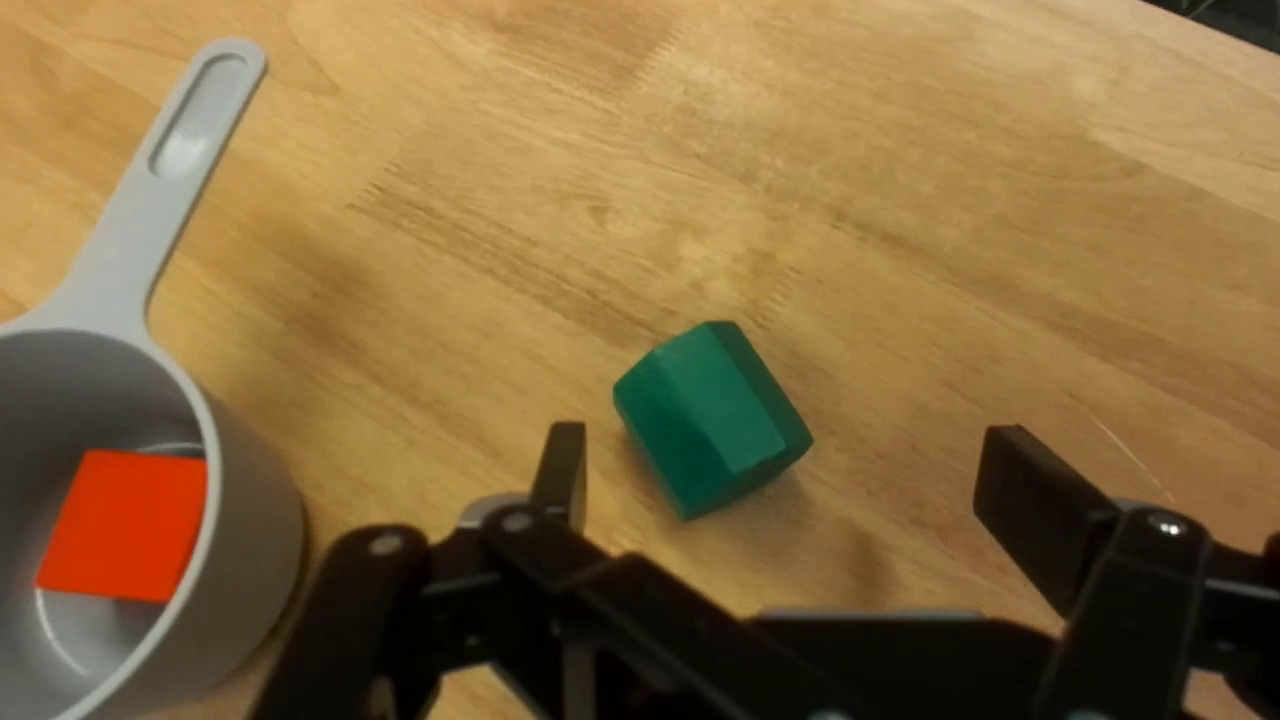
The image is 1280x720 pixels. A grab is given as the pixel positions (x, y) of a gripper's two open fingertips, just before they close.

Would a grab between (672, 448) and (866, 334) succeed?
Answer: No

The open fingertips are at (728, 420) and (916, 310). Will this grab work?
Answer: No

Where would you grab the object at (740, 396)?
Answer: [[605, 486], [797, 383]]

